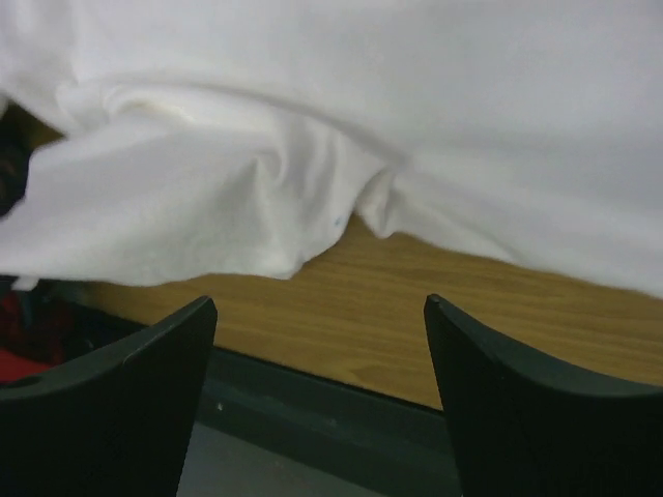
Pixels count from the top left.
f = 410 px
The estimated depth of the point at (614, 52) from the camera is 152mm.
The z-distance from the camera to the white shirt located at (342, 135) is 215mm.
From the lens, the point at (349, 361) is about 300mm away.
The point at (630, 121) is at a depth of 161mm.
